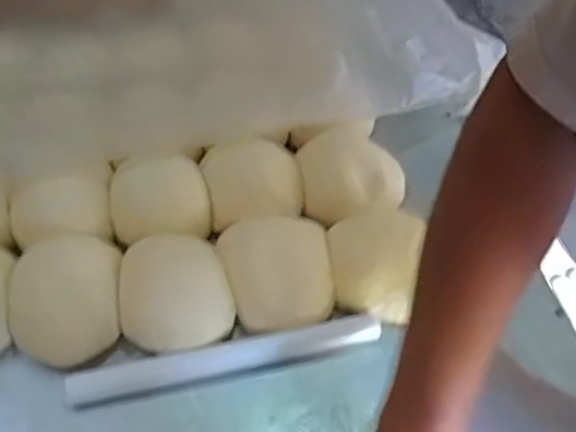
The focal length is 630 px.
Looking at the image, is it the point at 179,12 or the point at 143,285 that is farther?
the point at 179,12

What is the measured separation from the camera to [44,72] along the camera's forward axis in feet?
2.242

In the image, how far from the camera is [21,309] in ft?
1.687

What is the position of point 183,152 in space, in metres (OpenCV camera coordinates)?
(-0.099, -0.061, 0.602)

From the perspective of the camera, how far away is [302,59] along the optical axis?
805 mm

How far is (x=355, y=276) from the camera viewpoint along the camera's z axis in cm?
53.8

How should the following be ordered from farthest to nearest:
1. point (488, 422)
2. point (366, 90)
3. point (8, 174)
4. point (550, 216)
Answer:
point (366, 90)
point (8, 174)
point (488, 422)
point (550, 216)

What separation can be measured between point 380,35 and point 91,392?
47.1 centimetres

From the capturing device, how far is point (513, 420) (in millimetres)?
488

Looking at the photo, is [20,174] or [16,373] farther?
[20,174]

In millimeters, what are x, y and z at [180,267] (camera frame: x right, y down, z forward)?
(-91, 44, 536)

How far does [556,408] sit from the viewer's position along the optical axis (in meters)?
0.500

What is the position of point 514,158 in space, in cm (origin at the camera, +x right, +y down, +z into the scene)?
(13.9, -3.5, 39.3)

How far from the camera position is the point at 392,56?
0.691 meters

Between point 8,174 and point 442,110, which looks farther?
point 442,110

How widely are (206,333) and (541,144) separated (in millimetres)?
289

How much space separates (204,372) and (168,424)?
0.159ft

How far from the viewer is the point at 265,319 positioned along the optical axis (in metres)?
0.524

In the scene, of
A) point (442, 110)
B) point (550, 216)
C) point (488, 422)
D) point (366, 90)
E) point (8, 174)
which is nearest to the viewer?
point (550, 216)

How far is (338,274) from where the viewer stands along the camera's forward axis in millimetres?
537

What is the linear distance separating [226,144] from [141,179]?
8.9cm

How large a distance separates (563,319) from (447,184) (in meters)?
0.237

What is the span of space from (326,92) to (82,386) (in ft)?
1.170
